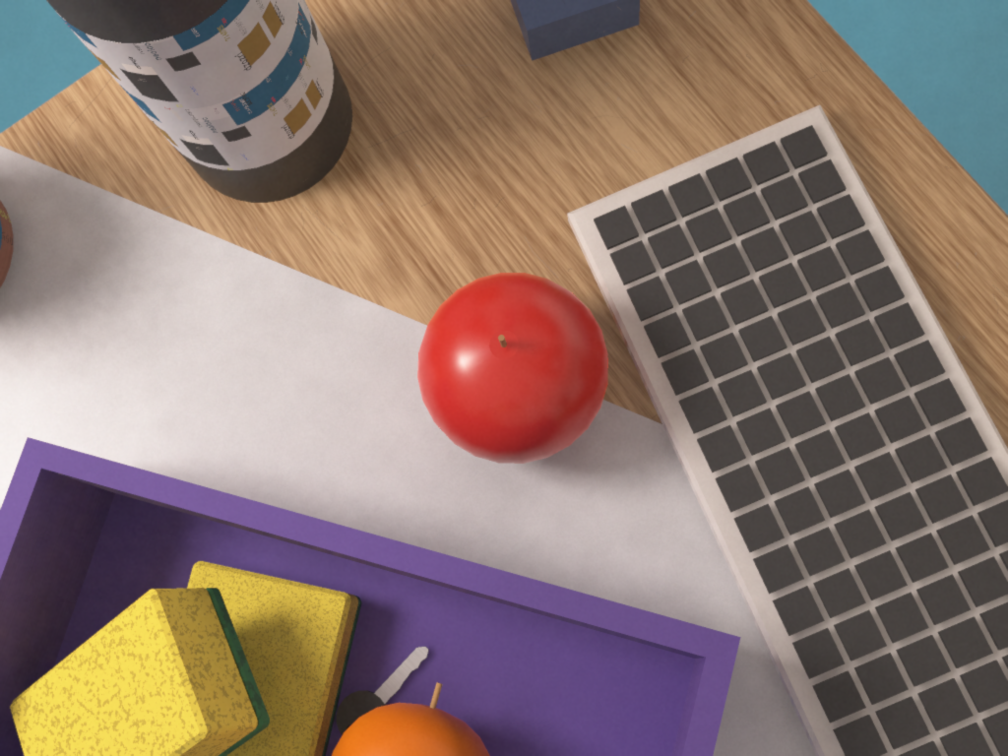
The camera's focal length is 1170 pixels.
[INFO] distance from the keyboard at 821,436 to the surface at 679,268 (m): 0.099
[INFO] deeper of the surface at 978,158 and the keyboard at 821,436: surface at 978,158
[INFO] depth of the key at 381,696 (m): 0.515
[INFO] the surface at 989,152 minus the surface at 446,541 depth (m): 0.868
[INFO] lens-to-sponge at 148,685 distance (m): 0.446
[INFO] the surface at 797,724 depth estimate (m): 0.500
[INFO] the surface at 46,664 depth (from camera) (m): 0.529
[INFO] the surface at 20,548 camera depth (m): 0.483
